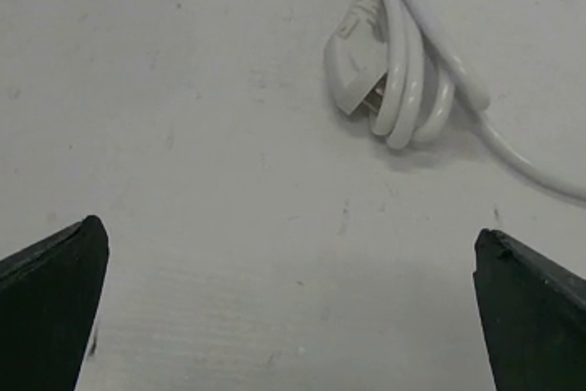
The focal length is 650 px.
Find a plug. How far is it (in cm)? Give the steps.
Position in the image: (355, 53)
Edge pixels: (325, 53), (388, 53)
Size in pixels = 388 − 325 = 63 px
Actual size ≈ 2.8 cm
Distance = focal length × actual size / size in pixels = 650 × 2.8 / 63 = 28.9 cm
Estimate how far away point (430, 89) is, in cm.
26.9
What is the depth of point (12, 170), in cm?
25.9
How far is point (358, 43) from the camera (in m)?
0.28
